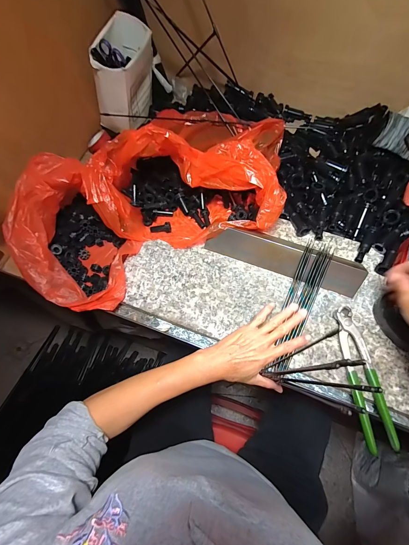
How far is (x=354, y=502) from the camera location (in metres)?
0.86

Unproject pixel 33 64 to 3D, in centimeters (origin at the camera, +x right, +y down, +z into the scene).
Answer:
(-29.0, -35.2, 48.0)

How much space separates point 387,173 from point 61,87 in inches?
25.65

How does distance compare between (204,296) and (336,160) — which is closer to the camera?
(204,296)

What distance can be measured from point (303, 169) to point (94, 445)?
0.57 metres

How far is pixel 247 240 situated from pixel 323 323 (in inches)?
7.34

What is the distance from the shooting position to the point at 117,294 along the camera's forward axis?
0.44m

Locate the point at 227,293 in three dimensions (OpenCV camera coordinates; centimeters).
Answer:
(4.1, 3.9, 44.4)

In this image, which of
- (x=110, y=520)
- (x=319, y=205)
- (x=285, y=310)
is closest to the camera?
(x=110, y=520)

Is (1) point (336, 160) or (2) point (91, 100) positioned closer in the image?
(1) point (336, 160)

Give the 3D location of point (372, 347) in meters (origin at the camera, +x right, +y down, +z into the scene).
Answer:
(0.263, 0.119, 0.393)

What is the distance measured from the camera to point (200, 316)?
429 mm

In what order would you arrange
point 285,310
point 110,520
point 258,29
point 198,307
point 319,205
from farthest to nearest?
point 258,29, point 319,205, point 198,307, point 285,310, point 110,520

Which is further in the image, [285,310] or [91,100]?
[91,100]

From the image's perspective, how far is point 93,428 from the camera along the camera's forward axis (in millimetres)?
319

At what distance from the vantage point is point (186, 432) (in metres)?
0.56

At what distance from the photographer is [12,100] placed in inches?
18.20

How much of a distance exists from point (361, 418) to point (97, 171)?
1.802 ft

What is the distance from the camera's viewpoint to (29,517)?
0.20 metres

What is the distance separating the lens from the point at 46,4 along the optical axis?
46.7 centimetres

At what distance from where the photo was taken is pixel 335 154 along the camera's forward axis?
540mm

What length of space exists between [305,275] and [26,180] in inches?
18.52

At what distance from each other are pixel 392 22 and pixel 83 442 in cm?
80.9
